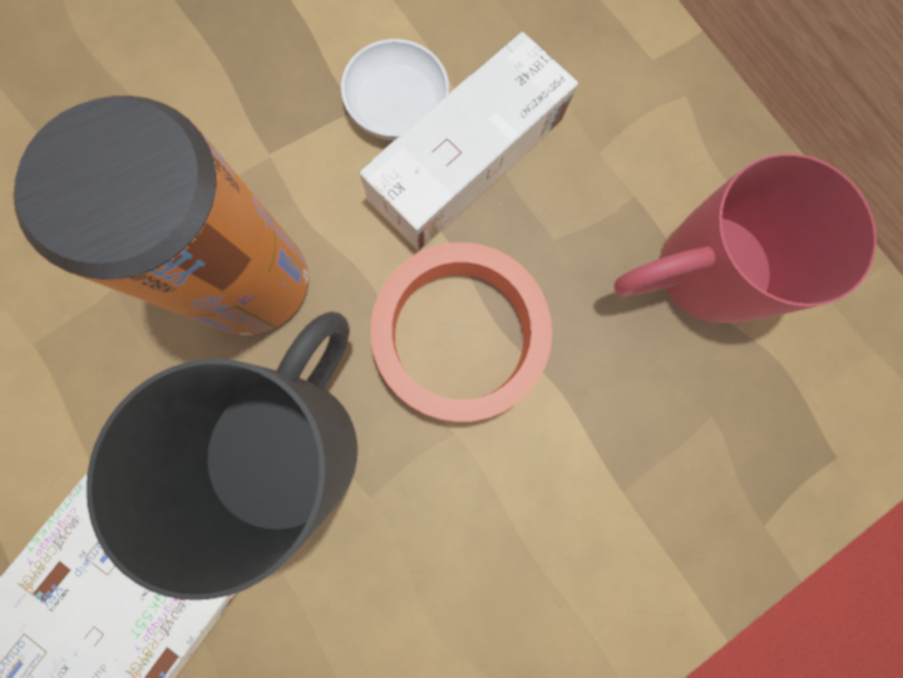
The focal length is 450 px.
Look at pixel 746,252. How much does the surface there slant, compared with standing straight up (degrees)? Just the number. 90
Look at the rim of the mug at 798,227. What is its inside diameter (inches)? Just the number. 2.9
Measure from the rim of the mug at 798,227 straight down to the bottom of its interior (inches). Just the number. 2.5
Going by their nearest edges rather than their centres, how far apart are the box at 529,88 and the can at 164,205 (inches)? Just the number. 2.0
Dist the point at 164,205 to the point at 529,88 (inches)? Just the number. 7.9
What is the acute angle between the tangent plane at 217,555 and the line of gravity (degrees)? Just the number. 1
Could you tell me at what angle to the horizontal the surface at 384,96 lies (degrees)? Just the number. 0
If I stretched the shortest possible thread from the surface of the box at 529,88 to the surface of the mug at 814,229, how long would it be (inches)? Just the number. 3.7
